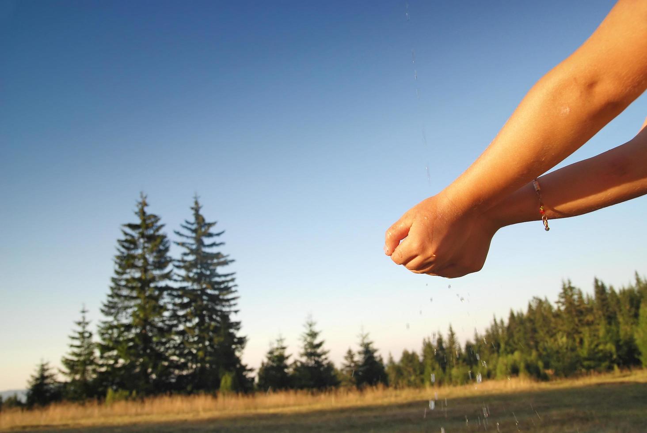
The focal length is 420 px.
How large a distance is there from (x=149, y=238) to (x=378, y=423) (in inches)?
925

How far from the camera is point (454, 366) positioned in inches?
746

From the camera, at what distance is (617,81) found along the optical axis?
0.73 m

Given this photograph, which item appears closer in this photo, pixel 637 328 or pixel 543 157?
pixel 543 157

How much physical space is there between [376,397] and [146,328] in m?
16.7

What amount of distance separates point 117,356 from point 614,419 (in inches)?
944

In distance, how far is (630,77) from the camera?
2.38 feet

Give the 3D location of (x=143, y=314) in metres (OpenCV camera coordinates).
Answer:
(-10.57, 5.79, 24.81)

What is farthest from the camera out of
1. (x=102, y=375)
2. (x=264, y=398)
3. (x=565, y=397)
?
(x=102, y=375)

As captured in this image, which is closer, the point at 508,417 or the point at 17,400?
the point at 508,417

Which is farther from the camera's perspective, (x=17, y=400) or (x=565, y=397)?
(x=17, y=400)

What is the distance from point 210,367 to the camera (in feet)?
80.2

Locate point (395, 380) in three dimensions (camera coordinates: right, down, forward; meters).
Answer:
(4.09, 9.29, 23.86)

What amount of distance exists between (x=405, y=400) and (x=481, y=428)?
6.27 meters

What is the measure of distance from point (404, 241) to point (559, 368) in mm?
20705

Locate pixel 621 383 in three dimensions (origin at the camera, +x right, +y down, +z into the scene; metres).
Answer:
(8.82, 4.96, 12.49)

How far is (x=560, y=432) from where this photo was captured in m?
5.25

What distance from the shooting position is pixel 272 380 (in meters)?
23.6

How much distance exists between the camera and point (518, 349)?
21750 mm

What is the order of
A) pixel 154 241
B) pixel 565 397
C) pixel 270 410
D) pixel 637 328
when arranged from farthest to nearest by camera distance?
1. pixel 154 241
2. pixel 637 328
3. pixel 270 410
4. pixel 565 397

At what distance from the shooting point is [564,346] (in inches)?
800

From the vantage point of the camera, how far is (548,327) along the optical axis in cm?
3244

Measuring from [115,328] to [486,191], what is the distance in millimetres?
28187
